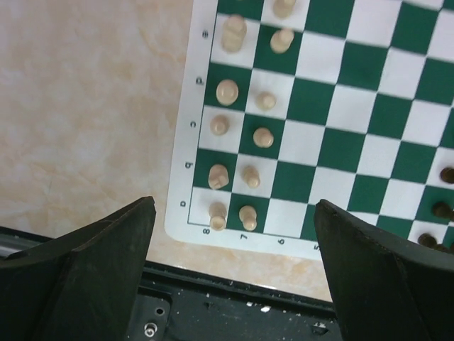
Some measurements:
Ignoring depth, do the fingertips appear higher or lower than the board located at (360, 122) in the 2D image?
lower

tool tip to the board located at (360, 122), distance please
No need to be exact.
165 mm

